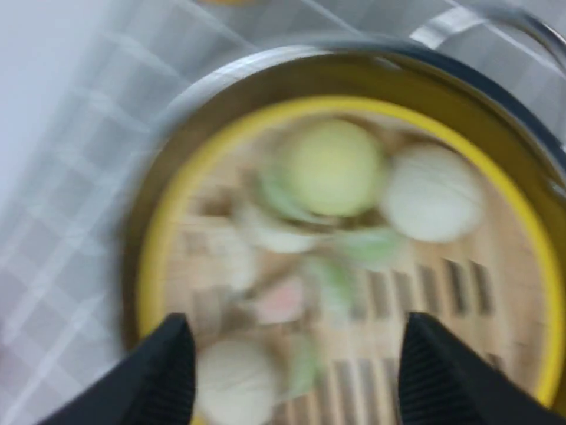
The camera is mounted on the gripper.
At what distance from the camera does the point at [438, 115] appear, in centimetres? No need to be exact. Just the number. -> 28
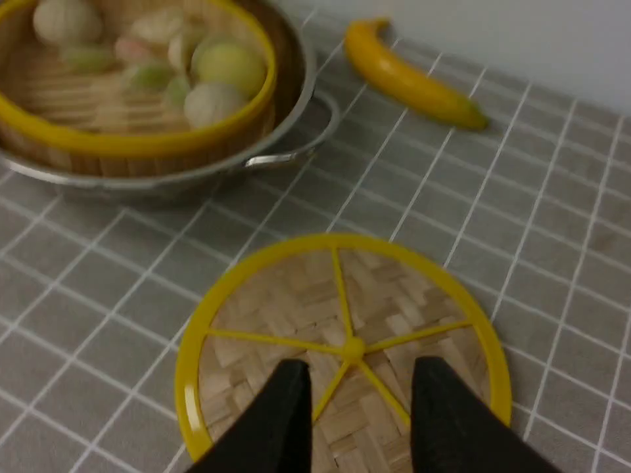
At what distance from the camera does the point at [48, 374] appear, in centimetres? No need to be exact. Just the number. -> 39
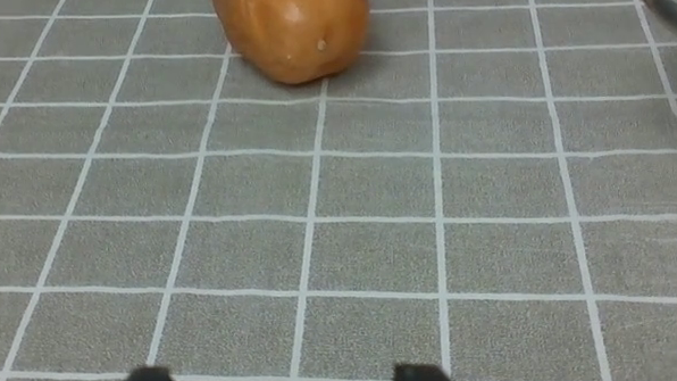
At what distance from the camera does the point at [621, 23] appear, in centimetres? No need to be exact. Just the number. -> 47
